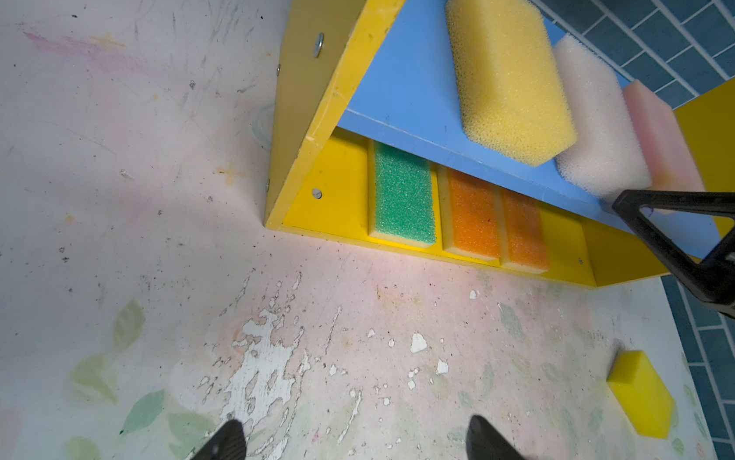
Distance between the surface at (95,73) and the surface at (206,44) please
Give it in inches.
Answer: 3.8 inches
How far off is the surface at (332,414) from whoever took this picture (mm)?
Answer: 227 millimetres
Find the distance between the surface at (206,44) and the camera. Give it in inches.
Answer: 11.5 inches
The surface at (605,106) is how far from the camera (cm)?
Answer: 23.3 centimetres
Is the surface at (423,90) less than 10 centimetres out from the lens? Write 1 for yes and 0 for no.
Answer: 0
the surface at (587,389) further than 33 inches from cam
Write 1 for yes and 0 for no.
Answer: 0
